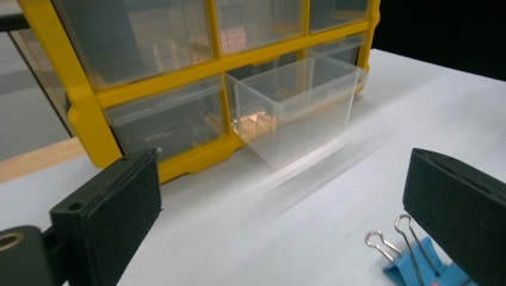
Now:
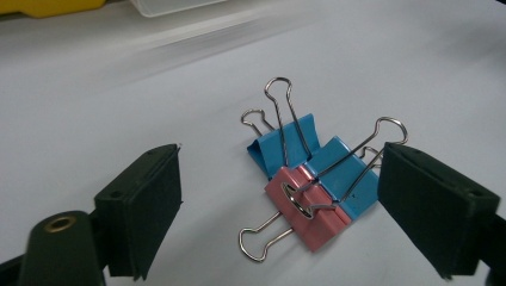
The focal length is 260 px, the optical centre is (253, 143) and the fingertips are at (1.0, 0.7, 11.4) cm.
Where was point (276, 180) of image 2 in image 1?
out of view
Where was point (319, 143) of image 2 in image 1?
[441, 261]
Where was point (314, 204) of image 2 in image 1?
out of view
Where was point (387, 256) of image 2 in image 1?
out of view
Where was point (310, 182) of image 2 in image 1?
out of view
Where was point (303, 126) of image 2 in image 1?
[425, 248]
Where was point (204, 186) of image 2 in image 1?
out of view
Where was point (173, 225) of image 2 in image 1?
out of view
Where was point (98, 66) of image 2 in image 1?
[245, 206]
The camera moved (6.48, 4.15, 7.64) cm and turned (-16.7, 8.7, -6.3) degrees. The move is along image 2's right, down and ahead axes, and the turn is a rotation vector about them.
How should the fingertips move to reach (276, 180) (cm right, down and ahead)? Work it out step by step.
Same point in image 1: out of view, so can't triangulate
Depth ≈ 14.1 cm
Right of the camera = (x − centre x) × depth / focal length = (276 − 253) × 14.1 / 260 = 1.2 cm
Down from the camera = (y − centre y) × depth / focal length = (180 − 143) × 14.1 / 260 = 2.0 cm
From the fingertips = (right, down, depth) − fingertips = (1.2, 2.0, 14.1) − (1.0, 0.7, 11.4) = (0.2, 1.3, 2.7) cm
Is that point where the fingertips would close? no
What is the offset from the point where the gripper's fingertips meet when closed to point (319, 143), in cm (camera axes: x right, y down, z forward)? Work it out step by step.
Same point in image 1: (441, 261)
Lens distortion: small
Without the rotation = (441, 261) rotated by (16.7, -8.7, 6.3) degrees = (366, 187)
Disparity in x = 366 − 319 = 47 px
Pixels from centre = 366 − 253 = 113 px
Depth = (focal length × move right − pixels from centre × move ahead) / disparity = (260 × 6.48 − 113 × 7.64) / 47 = (1684.8 − 863.32) / 47 = 821.48 / 47 = 17.5 cm
Right of the camera = (x − centre x) × depth / focal length = (319 − 253) × 17.5 / 260 = 4.4 cm
Down from the camera = (y − centre y) × depth / focal length = (143 − 143) × 17.5 / 260 = 0.0 cm
From the fingertips = (right, down, depth) − fingertips = (4.4, 0.0, 17.5) − (1.0, 0.7, 11.4) = (3.4, -0.7, 6.1) cm
Is that point where the fingertips would close? no
